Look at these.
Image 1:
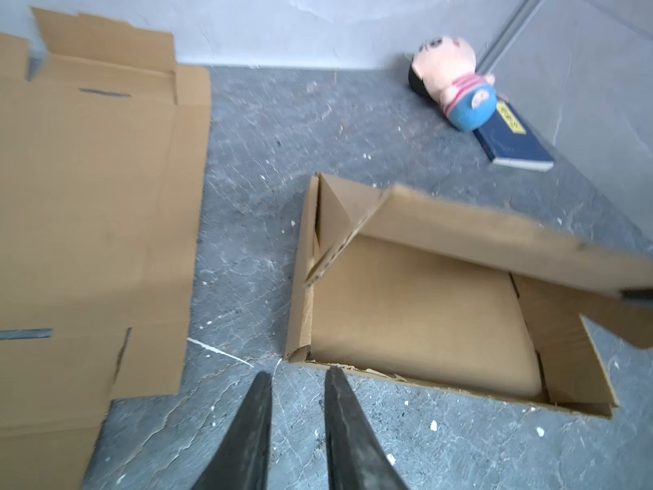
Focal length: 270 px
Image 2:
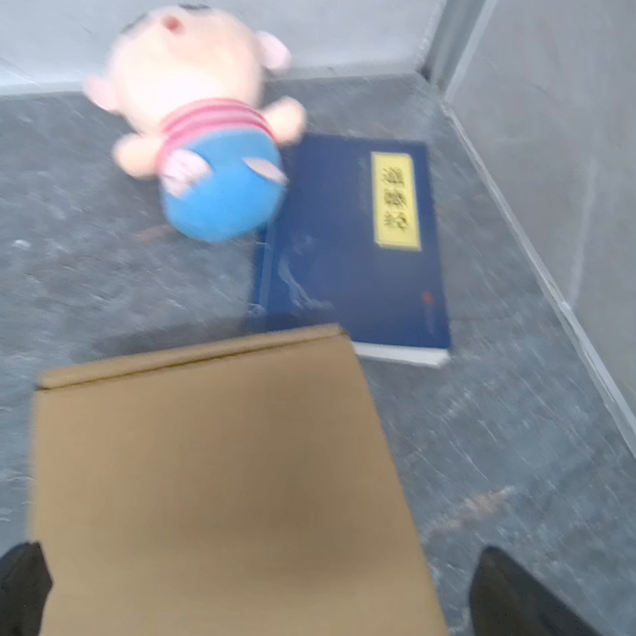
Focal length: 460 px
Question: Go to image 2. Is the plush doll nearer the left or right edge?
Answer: left

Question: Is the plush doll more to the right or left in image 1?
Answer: right

